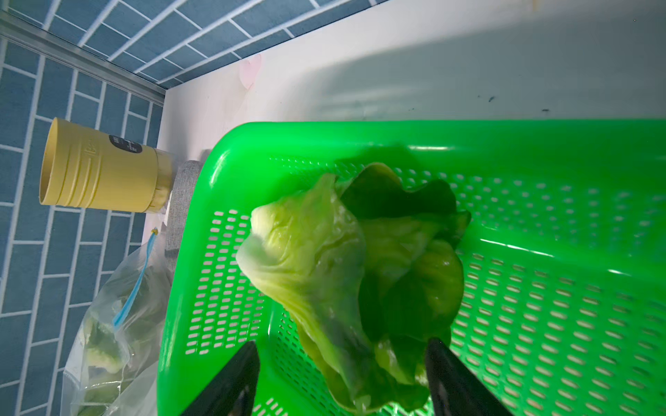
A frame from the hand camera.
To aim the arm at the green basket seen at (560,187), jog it 8.9 cm right and 5.6 cm up.
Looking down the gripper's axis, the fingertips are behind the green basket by 2.6 cm.
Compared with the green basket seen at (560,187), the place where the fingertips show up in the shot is lower.
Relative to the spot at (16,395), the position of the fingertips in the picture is higher.
